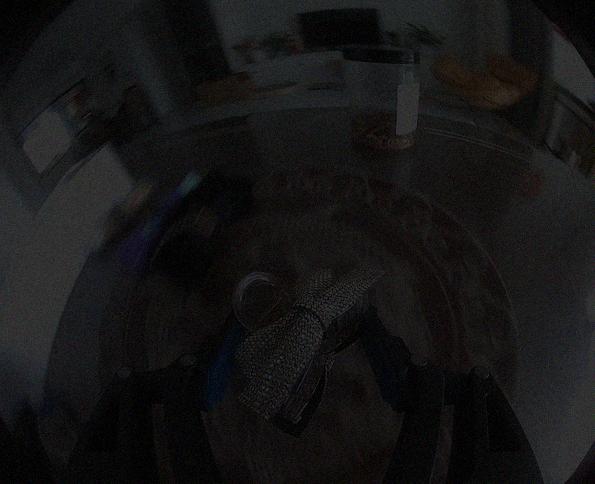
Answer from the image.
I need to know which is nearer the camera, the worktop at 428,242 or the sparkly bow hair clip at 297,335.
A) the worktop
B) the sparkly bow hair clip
B
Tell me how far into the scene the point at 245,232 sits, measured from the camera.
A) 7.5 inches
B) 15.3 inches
A
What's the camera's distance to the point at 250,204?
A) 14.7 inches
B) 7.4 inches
B
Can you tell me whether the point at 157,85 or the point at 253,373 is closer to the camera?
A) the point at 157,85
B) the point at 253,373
B
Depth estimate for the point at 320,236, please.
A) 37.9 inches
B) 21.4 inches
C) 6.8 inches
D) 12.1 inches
C
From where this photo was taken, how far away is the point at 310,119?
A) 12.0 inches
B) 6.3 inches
A
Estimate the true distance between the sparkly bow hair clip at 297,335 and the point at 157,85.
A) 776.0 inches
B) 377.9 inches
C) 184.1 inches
C
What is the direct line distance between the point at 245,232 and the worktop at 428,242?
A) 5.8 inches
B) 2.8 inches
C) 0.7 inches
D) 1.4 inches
A
